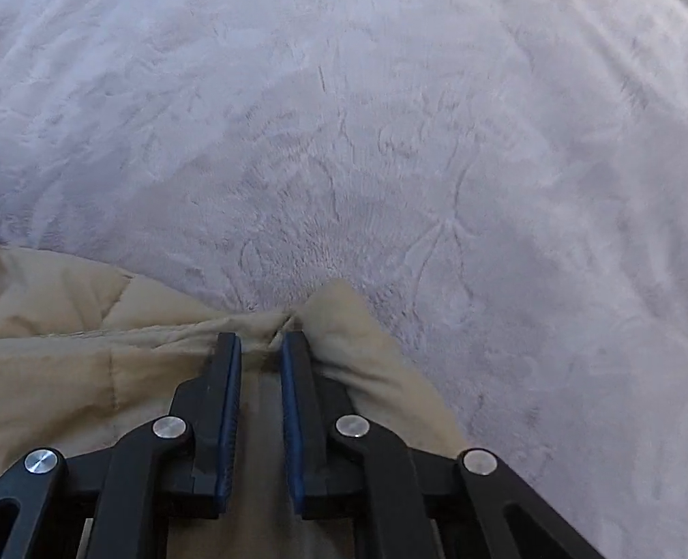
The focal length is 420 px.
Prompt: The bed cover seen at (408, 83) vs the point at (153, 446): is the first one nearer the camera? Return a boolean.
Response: false

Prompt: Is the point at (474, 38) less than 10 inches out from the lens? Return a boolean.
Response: true

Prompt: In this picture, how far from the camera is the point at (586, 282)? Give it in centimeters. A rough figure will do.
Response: 14 centimeters

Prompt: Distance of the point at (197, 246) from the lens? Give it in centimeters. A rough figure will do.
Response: 14 centimeters

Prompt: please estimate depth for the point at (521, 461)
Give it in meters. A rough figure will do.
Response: 0.12 meters

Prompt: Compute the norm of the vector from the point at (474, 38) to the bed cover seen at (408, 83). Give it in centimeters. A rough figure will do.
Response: 5 centimeters

